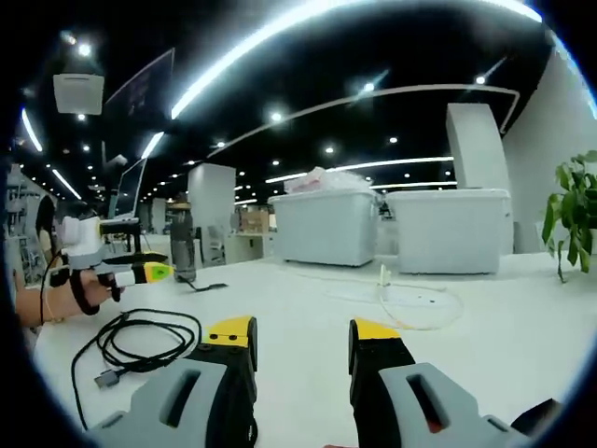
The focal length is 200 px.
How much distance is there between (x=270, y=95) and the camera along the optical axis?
2.667m

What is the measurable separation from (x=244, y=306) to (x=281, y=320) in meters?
0.095

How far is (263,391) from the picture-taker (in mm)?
130

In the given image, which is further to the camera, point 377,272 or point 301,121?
point 301,121

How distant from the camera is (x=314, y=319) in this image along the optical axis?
0.295 meters

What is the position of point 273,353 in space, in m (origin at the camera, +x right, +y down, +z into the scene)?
(-0.041, 0.154, 0.198)

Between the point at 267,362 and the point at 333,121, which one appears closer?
the point at 267,362

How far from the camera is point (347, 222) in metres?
0.666

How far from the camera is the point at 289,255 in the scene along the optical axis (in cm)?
82.8

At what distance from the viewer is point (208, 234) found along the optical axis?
451.4 cm

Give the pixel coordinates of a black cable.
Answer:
[140, 341]

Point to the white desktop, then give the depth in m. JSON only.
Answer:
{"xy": [308, 308], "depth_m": 0.343}

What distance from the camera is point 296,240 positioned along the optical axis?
2.613 ft

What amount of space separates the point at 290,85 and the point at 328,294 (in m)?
3.051

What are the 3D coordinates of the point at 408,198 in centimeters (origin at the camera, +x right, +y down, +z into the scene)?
(28.3, -7.5, 50.5)

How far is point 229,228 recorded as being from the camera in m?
4.361

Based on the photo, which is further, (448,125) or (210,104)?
(210,104)

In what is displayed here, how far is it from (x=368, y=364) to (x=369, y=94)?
3073mm

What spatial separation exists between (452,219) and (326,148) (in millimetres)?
4598
